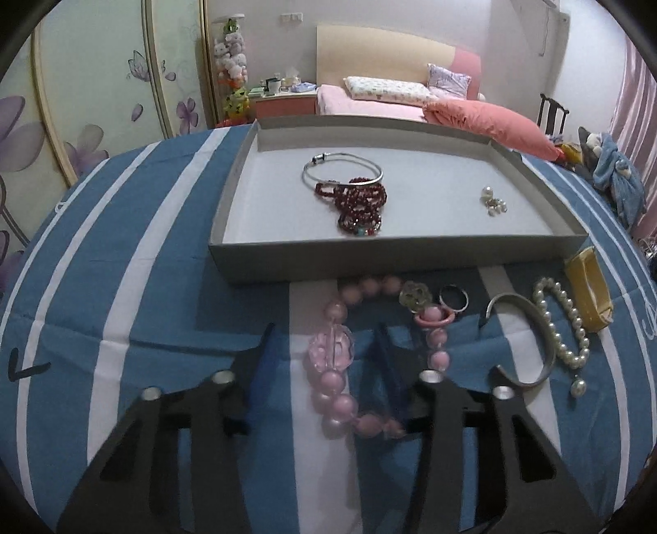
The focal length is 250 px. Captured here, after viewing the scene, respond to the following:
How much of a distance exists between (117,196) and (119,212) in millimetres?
46

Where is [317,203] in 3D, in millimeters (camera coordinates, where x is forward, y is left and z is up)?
(194, 9, 51)

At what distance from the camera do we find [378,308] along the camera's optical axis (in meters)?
0.14

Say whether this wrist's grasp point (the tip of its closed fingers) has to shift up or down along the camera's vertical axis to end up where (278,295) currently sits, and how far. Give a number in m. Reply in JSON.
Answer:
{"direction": "up", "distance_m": 0.019}

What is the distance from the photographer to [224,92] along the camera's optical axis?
59.58 inches

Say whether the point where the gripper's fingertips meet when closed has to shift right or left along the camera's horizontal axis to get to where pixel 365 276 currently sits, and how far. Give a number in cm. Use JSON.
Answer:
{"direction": "right", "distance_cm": 2.2}

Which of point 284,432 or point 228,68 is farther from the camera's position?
point 228,68

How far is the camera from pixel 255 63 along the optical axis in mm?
1454

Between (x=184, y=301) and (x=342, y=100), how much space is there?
166.4 cm

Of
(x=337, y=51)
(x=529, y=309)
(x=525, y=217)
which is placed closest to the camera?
(x=529, y=309)

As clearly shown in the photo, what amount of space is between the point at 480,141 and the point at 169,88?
1564mm

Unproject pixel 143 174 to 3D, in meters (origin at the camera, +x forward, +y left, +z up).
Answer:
(0.243, 0.235, 0.120)

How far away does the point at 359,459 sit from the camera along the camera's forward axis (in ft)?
0.29

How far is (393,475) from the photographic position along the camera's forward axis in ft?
0.27

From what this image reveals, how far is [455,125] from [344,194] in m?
1.19

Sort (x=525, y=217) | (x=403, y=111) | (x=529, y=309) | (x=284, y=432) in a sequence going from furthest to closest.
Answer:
1. (x=403, y=111)
2. (x=525, y=217)
3. (x=529, y=309)
4. (x=284, y=432)

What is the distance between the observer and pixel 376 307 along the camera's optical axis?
0.457 ft

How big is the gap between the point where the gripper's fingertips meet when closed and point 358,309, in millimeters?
22

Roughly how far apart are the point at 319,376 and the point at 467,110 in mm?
1304

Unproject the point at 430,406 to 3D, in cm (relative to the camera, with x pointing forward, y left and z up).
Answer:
(6.5, -3.2, -4.3)

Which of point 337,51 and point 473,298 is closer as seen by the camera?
point 473,298

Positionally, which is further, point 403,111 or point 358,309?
point 403,111

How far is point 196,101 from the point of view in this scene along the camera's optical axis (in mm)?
1337

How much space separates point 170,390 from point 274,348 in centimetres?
6.5

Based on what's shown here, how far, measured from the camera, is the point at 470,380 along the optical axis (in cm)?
11.1

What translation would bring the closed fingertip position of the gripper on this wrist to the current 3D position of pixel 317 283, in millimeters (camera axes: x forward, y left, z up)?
(17, 6, 26)

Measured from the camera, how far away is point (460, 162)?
266 millimetres
